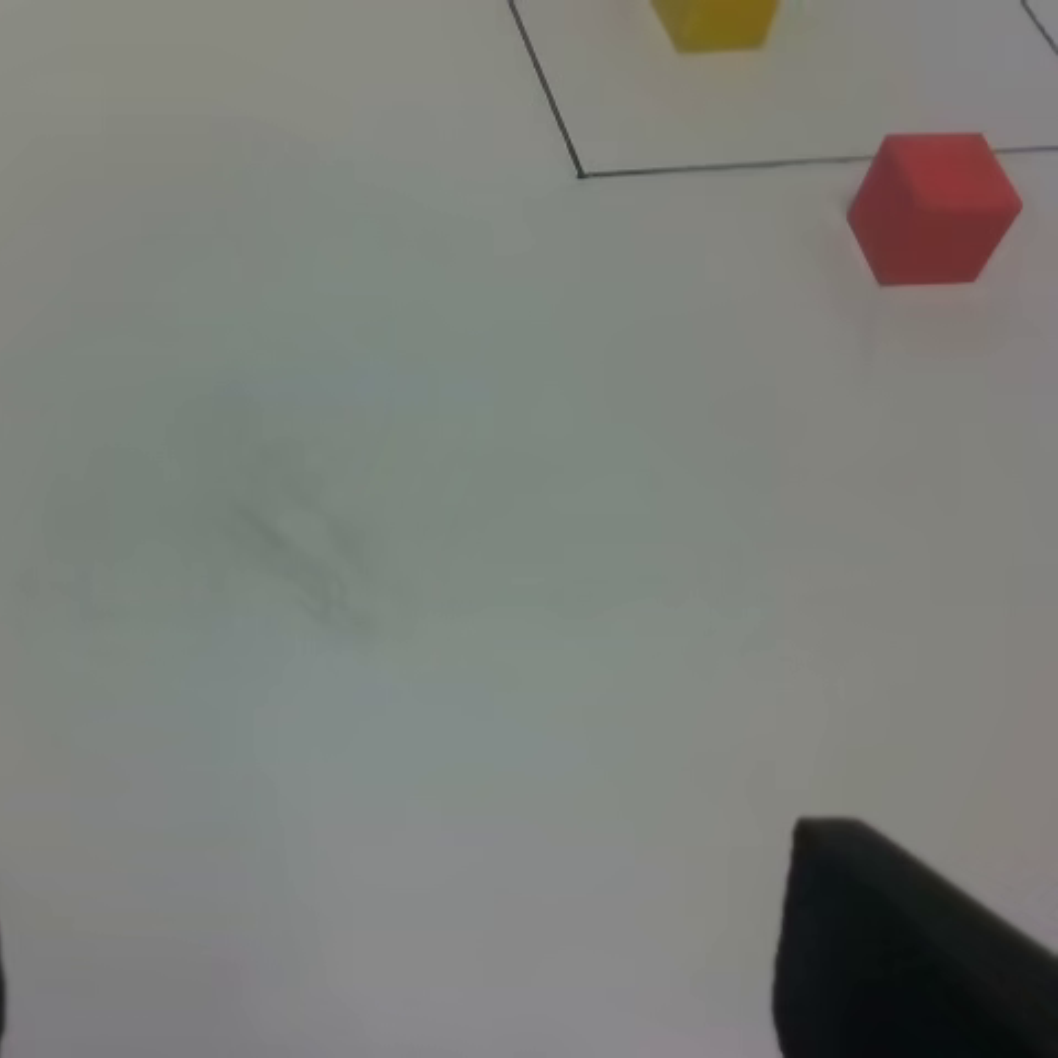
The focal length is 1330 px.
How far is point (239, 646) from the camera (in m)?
0.359
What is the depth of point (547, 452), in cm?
40.6
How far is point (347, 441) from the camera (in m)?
0.400
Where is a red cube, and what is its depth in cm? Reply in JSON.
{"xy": [935, 208], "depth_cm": 43.5}
